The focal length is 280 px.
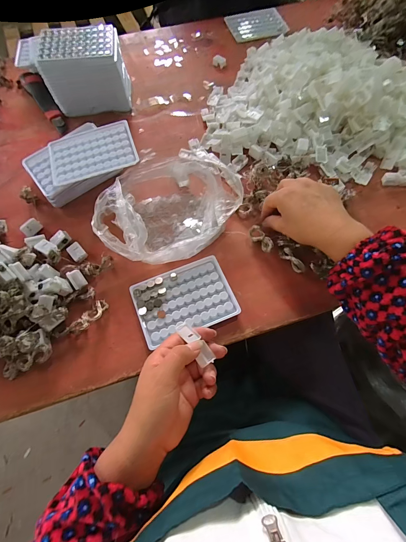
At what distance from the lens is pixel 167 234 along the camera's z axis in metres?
0.442

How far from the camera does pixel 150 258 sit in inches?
15.36

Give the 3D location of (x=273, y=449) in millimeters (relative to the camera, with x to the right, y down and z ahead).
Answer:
(70, 177, 282)

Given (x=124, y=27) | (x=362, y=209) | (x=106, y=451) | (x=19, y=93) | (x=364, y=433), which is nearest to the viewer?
(x=106, y=451)

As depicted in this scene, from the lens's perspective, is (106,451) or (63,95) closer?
(106,451)

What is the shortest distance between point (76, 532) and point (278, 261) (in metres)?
0.370

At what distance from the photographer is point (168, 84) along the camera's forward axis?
60.0 cm

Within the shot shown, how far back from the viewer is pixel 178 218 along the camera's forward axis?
452mm

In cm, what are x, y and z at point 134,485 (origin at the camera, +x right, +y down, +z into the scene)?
(-6.4, 20.0, 26.5)

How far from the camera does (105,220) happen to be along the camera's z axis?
41.8 centimetres

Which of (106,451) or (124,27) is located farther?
(124,27)

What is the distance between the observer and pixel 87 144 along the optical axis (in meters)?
0.445

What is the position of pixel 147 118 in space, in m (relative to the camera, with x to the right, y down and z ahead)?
(-0.108, -0.295, 0.551)

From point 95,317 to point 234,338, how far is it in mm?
183

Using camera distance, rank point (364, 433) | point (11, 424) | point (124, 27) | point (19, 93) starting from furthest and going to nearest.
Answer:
point (124, 27) → point (11, 424) → point (19, 93) → point (364, 433)

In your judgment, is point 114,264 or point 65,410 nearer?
point 114,264

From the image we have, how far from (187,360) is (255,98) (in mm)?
480

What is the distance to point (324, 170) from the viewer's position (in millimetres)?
477

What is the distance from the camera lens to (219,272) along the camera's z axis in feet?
1.332

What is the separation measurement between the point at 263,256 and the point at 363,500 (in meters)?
0.290

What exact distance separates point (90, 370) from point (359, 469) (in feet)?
0.996

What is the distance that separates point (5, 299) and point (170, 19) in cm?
104.2

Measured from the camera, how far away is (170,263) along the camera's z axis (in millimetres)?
425
